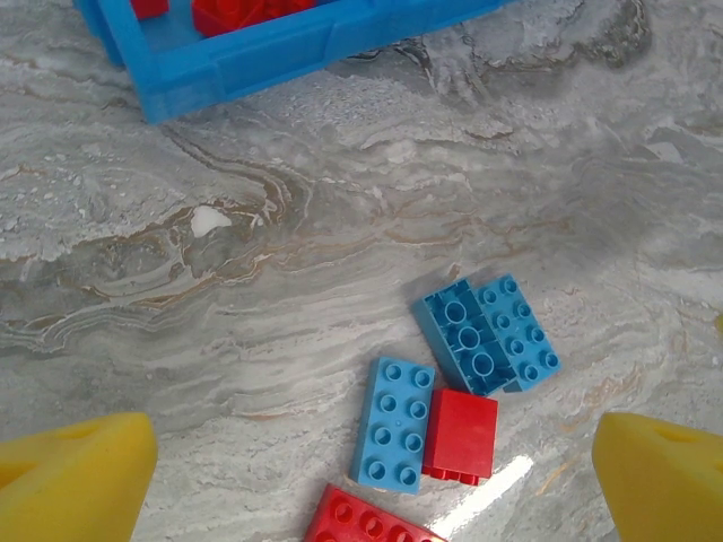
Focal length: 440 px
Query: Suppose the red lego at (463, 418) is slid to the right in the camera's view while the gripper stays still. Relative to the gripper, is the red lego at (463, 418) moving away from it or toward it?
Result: away from it
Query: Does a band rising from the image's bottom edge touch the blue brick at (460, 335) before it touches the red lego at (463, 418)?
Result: no
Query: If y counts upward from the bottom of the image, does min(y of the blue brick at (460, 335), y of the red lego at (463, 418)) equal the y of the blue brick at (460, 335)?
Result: no
